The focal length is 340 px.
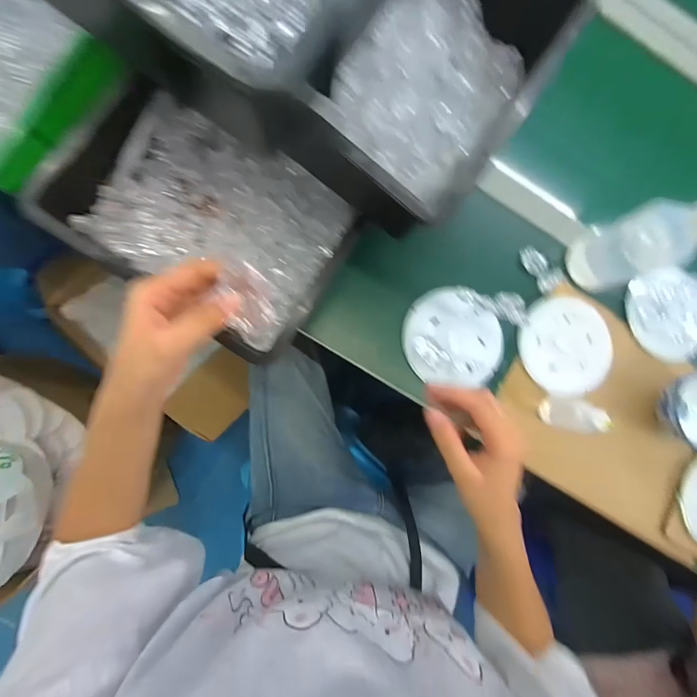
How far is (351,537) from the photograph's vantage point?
1.627ft

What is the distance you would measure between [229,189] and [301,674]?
1.482 feet

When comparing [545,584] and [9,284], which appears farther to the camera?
[9,284]

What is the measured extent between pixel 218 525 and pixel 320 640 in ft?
3.633

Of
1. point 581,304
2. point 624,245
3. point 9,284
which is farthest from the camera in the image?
point 9,284

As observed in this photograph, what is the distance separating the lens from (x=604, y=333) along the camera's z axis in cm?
47.1

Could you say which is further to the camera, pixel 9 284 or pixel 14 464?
pixel 9 284

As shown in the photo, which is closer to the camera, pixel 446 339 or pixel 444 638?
pixel 444 638

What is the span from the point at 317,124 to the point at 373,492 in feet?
1.645

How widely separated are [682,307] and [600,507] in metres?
0.309

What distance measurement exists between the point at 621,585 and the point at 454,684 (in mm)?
566

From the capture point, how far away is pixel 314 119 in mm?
264

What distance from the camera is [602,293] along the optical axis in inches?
18.96

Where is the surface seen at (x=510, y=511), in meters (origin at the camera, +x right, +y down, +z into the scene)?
(0.141, 0.141, 0.299)

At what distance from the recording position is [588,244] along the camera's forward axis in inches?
18.26

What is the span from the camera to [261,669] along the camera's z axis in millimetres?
221

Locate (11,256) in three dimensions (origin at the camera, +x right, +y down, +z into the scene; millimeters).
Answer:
(-1011, -275, 1032)

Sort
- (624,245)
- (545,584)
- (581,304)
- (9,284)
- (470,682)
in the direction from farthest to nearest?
(9,284) → (545,584) → (581,304) → (624,245) → (470,682)

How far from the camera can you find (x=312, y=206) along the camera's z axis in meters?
0.400

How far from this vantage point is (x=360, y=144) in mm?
342

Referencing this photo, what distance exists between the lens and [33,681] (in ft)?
0.654

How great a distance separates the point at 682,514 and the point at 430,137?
58.0 centimetres

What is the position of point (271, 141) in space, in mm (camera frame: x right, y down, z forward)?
(-55, -146, 243)
